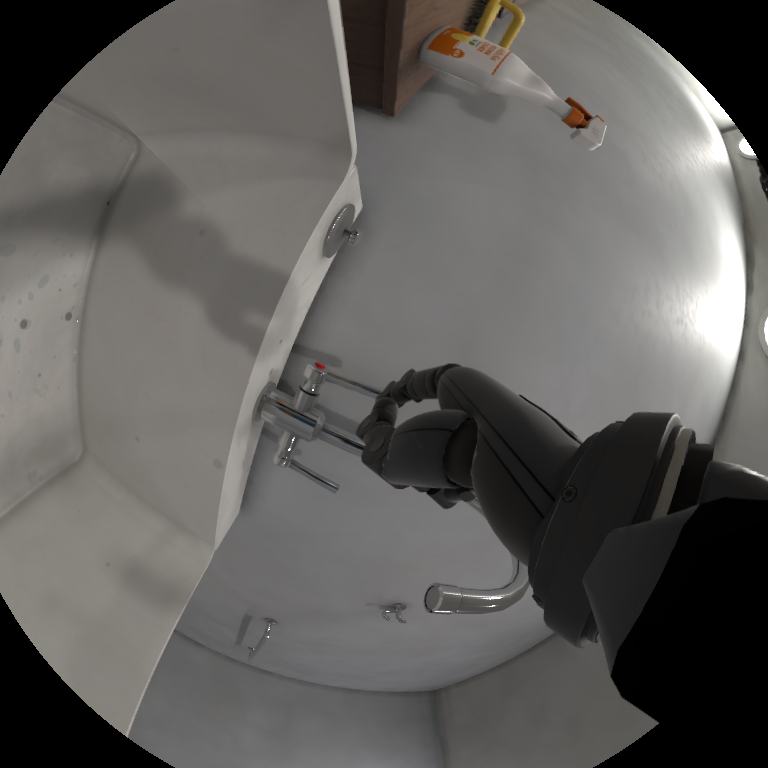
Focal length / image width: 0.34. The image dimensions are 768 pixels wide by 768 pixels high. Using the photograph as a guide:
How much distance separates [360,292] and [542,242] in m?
0.293

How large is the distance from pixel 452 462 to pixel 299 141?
0.265 metres

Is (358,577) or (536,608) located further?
(536,608)

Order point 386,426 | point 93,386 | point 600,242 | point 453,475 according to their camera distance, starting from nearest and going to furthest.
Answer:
point 453,475 < point 386,426 < point 93,386 < point 600,242

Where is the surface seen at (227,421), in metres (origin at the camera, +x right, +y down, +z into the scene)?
(-0.163, 0.039, 0.239)

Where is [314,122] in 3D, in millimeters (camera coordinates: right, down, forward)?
(-52, -195, 122)

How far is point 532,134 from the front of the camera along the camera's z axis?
257 millimetres

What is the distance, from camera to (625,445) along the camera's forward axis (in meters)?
0.037

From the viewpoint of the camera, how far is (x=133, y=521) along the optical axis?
0.237m

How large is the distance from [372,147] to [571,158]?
368mm

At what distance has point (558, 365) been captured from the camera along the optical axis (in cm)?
36.4

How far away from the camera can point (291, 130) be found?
0.136 meters

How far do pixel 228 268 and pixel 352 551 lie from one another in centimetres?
51.6

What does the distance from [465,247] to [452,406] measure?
30.4 cm

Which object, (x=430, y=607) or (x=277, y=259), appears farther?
(x=277, y=259)

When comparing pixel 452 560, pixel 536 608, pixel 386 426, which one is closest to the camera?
pixel 386 426

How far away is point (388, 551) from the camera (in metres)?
0.453

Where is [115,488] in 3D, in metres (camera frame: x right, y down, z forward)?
(-0.444, 0.173, 0.247)

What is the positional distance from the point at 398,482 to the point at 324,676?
178.0 centimetres

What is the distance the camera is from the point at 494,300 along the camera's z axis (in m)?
0.338

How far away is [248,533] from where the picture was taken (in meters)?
0.440

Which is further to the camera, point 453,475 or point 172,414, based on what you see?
point 172,414

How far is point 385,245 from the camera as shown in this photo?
0.317 meters
